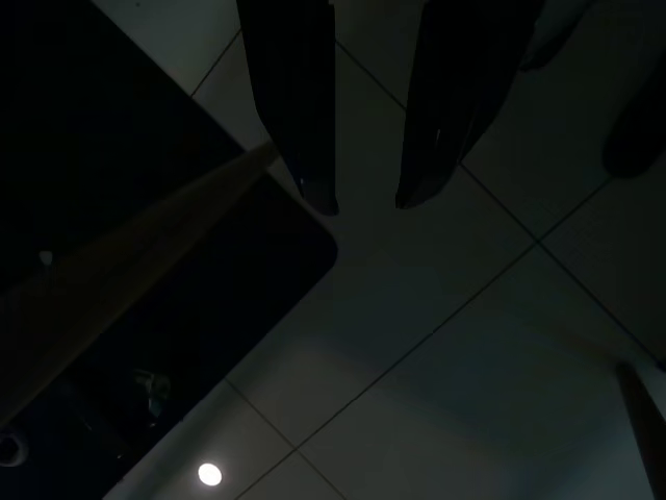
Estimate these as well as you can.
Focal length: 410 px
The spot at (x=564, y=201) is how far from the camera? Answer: Looks like 661mm.
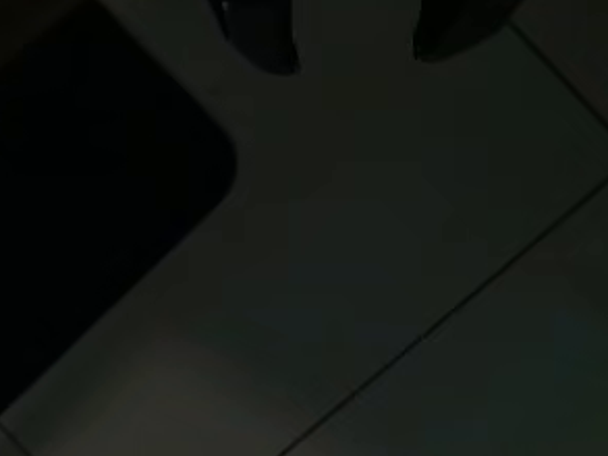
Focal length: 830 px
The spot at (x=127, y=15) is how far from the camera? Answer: Looks like 720mm.
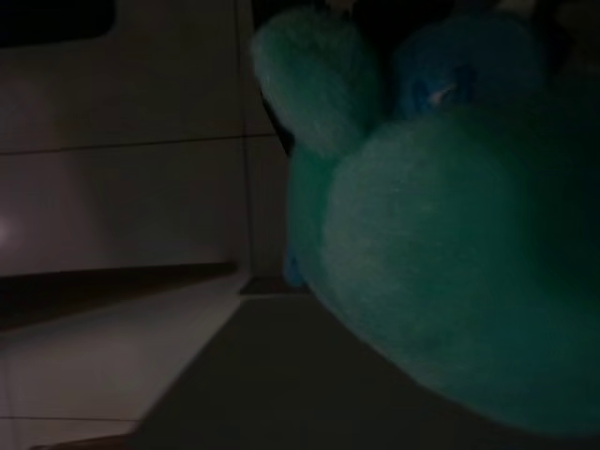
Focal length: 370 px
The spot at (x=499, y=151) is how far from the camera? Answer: Looks like 60mm.
